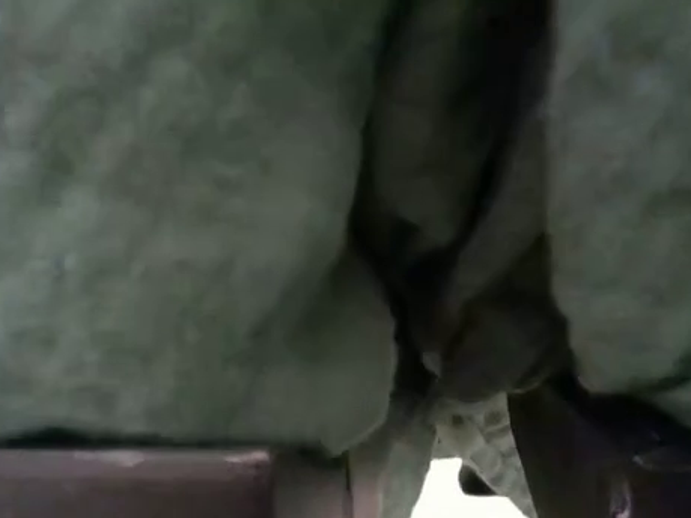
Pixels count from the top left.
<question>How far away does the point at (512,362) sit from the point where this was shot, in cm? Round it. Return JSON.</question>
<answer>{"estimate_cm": 7}</answer>
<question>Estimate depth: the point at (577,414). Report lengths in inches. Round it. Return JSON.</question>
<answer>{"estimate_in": 3}</answer>
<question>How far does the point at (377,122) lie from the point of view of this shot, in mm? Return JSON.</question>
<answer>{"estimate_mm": 63}</answer>
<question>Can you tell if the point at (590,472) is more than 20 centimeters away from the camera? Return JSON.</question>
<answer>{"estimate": false}</answer>
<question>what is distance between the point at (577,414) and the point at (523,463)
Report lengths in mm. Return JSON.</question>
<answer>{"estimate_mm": 29}</answer>
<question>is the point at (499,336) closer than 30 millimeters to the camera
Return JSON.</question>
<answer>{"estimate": false}</answer>
